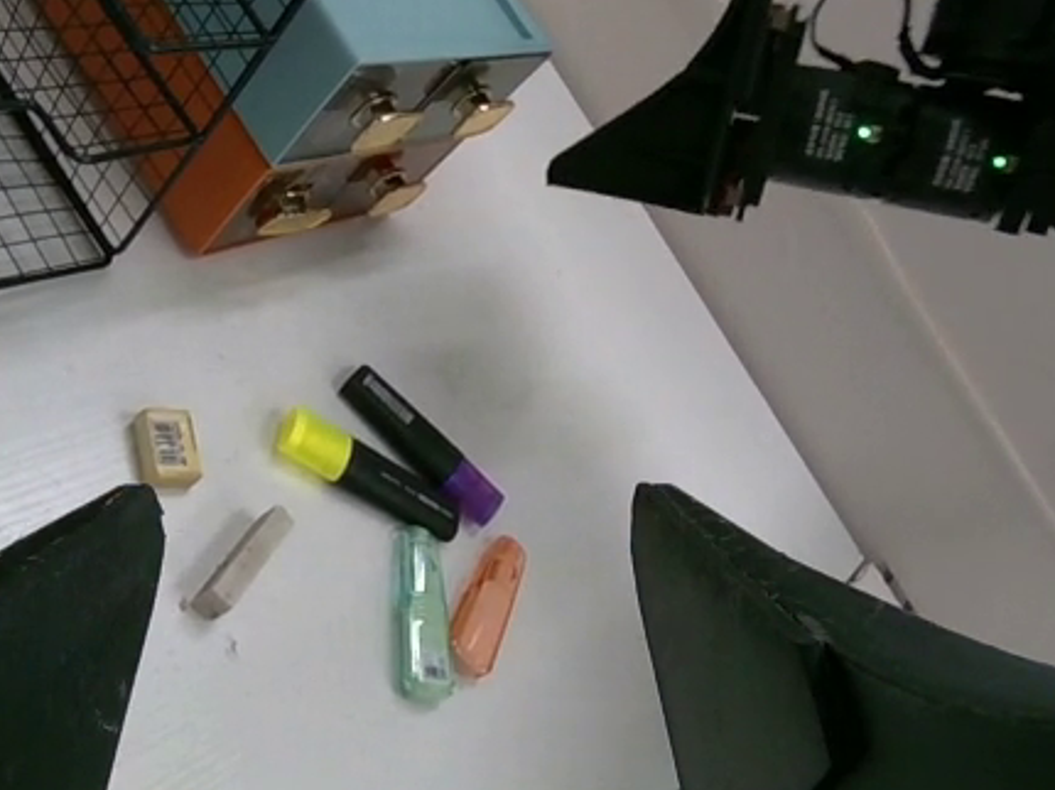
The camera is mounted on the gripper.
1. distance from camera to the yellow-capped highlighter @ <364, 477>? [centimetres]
46.4 centimetres.
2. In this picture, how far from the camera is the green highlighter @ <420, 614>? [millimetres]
About 447 millimetres.
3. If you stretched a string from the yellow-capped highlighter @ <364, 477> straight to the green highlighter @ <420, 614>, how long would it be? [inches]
Around 2.8 inches, point to point.
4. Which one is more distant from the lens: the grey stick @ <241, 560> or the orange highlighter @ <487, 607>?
The more distant is the orange highlighter.
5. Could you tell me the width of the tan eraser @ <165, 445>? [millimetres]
About 26 millimetres across.
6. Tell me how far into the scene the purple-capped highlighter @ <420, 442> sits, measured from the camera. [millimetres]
The purple-capped highlighter @ <420, 442> sits about 500 millimetres away.
